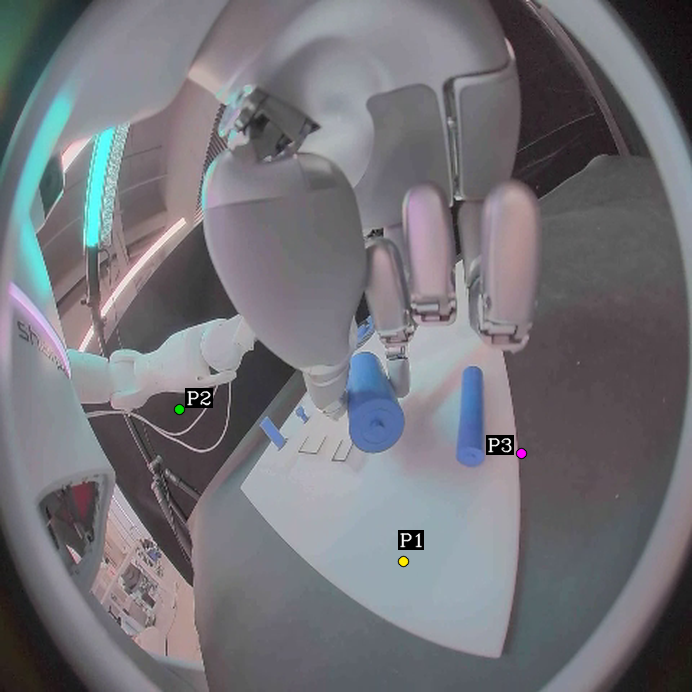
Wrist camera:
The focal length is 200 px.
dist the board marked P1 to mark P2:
86 cm
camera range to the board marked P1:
7 cm
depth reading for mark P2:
57 cm
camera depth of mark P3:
7 cm
